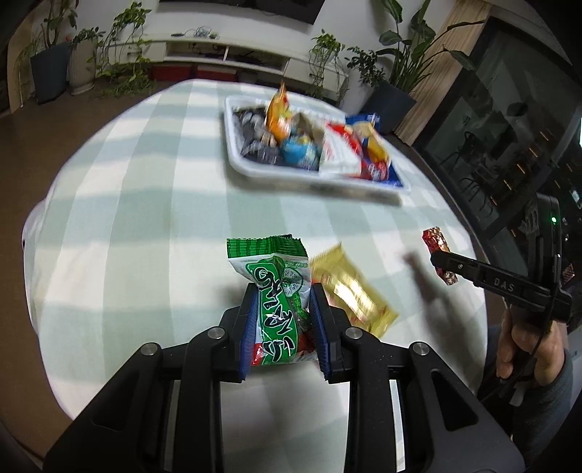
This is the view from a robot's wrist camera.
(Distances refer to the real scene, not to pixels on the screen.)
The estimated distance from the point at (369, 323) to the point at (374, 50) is 2486 millimetres.
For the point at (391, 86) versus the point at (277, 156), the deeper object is the point at (391, 86).
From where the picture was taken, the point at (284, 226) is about 213 millimetres away.
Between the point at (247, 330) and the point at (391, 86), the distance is 2245 millimetres.
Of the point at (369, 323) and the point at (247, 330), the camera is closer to the point at (247, 330).
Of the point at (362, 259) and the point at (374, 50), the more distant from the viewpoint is the point at (374, 50).
